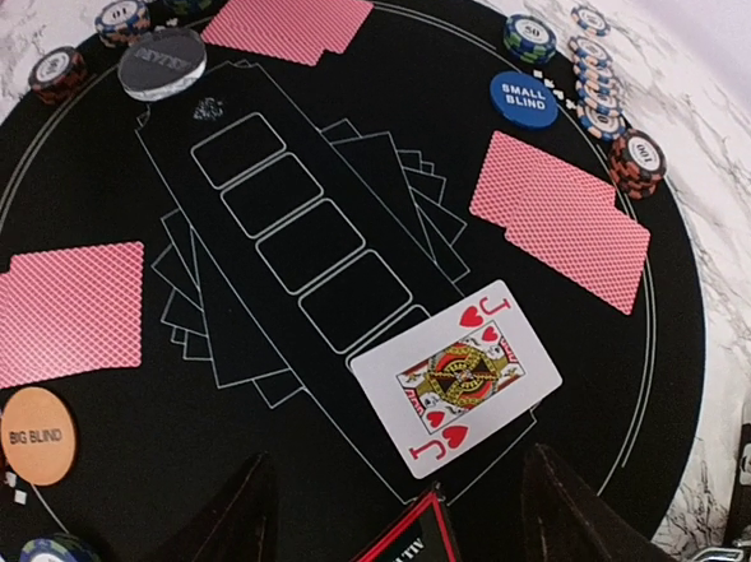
Query: How far past the fingertips, in the pointing direction, is the red-backed card at (72, 301)? [centimeters] Digits only.
Result: 9.0
Query: What direction, left or right, puts the gripper in line with the orange Big Blind disc?
Result: left
Query: Suppose you drive the end effector forward by 6 cm. Would you still come up short of the orange Big Blind disc? Yes or no?
Result: No.
Query: Looking at the gripper, is the red-backed card at (72, 301) off to its left or its right?
Result: left
